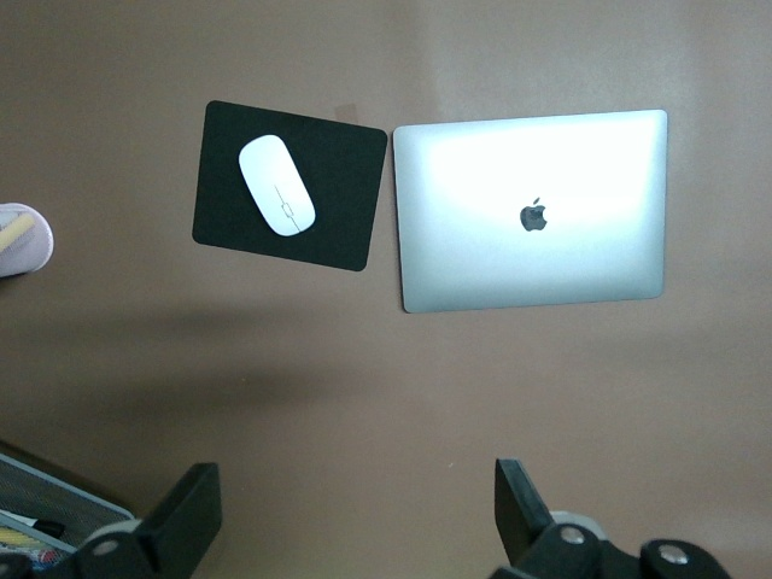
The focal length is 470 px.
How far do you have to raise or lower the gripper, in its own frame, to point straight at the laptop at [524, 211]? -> It's 4.9 inches up.
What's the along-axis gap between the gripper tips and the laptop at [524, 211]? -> 14.9 inches ahead.
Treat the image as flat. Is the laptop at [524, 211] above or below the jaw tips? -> The laptop at [524, 211] appears above the jaw tips in the image.
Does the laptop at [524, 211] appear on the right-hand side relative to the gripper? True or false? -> True
